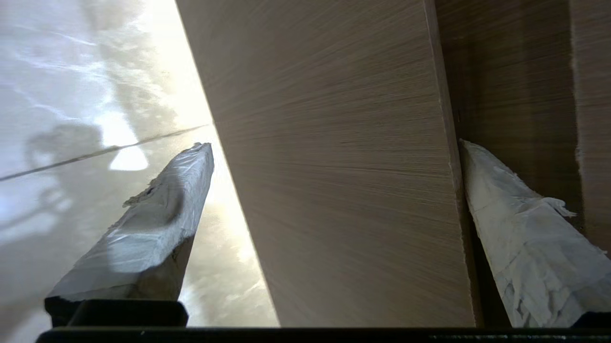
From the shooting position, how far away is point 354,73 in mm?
143

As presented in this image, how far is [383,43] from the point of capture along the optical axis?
0.413ft

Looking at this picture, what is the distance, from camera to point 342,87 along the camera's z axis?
15.2cm

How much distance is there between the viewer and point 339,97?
15.6 centimetres

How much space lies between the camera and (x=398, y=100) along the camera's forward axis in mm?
129

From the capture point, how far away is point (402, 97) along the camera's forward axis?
12.8 cm

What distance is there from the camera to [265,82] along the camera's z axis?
0.205m

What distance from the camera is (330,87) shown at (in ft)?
0.519

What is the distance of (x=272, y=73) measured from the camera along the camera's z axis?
0.195 meters

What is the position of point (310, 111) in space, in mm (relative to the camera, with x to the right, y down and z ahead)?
(3, -35, 177)
